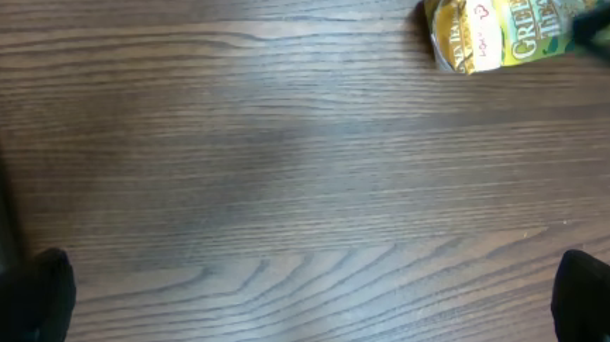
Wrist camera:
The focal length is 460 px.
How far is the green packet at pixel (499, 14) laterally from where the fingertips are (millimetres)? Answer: right 110
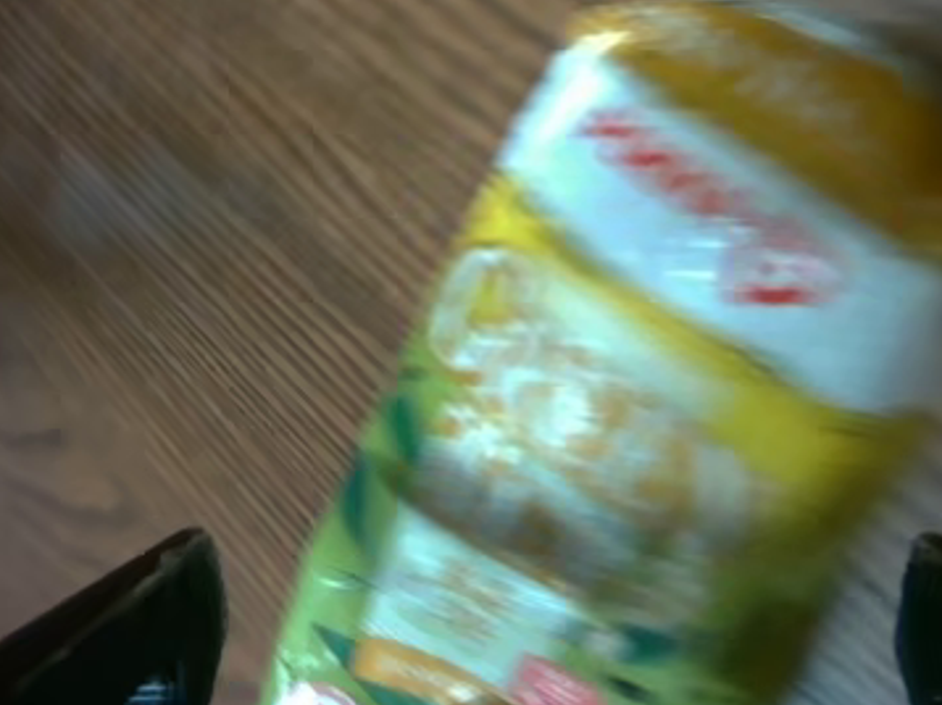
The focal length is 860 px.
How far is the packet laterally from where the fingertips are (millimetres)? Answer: right 10
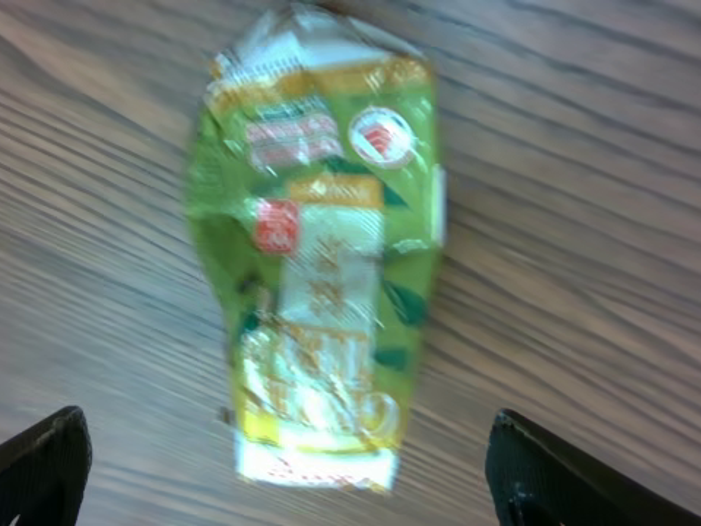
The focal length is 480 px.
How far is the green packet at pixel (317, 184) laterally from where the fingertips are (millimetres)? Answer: right 8
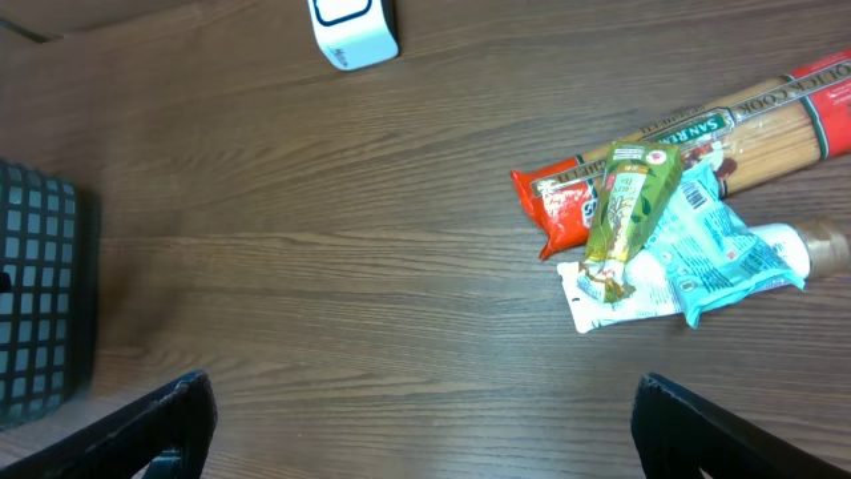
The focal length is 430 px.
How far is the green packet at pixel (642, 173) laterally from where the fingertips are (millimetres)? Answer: right 174
